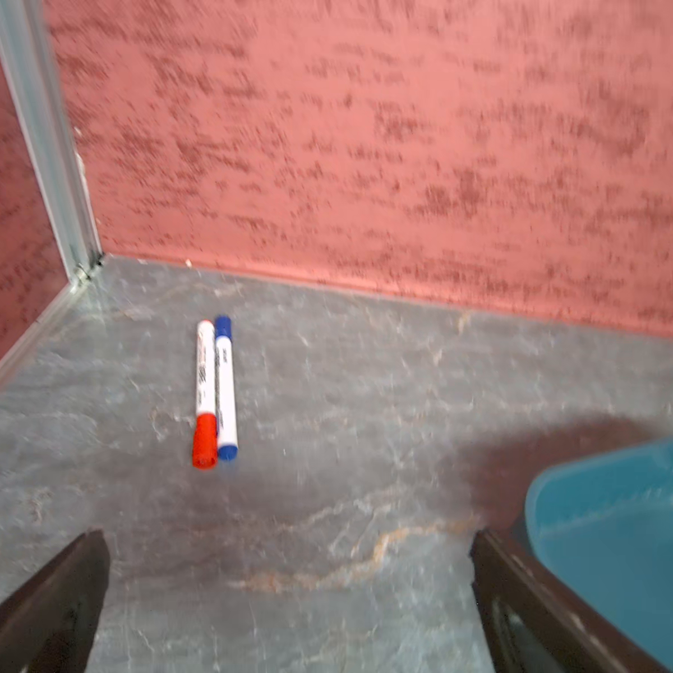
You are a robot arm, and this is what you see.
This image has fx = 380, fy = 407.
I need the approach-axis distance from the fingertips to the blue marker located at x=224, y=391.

about 19.7 cm

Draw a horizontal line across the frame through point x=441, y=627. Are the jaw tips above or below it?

above

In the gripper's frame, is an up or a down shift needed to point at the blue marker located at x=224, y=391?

down

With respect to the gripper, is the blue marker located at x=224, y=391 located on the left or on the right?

left

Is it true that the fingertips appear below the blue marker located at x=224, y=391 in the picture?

yes

